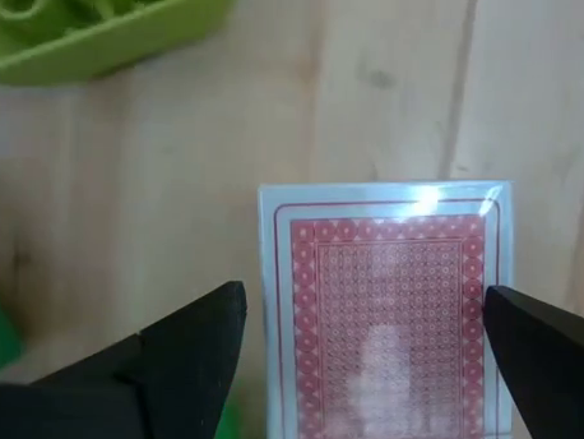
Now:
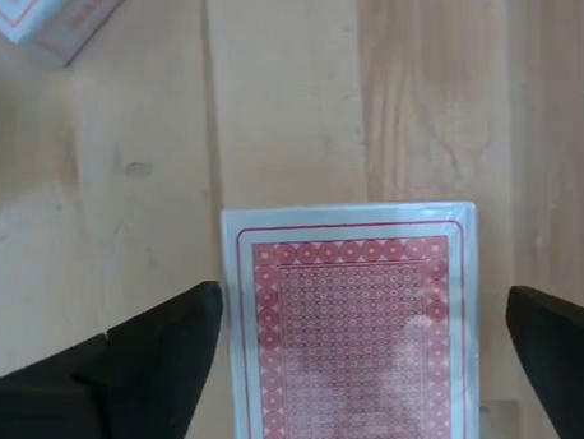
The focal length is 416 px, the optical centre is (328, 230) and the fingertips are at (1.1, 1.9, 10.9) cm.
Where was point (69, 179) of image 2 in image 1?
[308, 75]
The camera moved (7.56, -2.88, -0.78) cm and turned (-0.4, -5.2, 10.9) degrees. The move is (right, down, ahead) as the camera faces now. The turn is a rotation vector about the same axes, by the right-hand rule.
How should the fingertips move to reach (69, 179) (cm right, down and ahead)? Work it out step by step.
In image 1: (308, 75)
Lens distortion: small
With the camera's turn undone = (308, 75) rotated by (0.4, 5.2, -10.9) degrees = (316, 75)
Shift in x = 316 − 69 = 247 px
Pixels from centre = 316 − 328 = -12 px
Depth = (focal length × move right − pixels from centre × move ahead) ÷ shift = (416 × 7.56 − (-12) × (-0.78)) ÷ 247 = (3144.96 − 9.36) ÷ 247 = 3135.6 ÷ 247 = 12.7 cm
Right of the camera = (x − centre x) × depth ÷ focal length = (69 − 328) × 12.7 ÷ 416 = -7.9 cm
Down from the camera = (y − centre y) × depth ÷ focal length = (179 − 230) × 12.7 ÷ 416 = -1.6 cm
Offset = (right, down, depth) − fingertips = (-7.9, -1.6, 12.7) − (1.1, 1.9, 10.9) = (-9.0, -3.5, 1.8) cm
Between the fingers? no
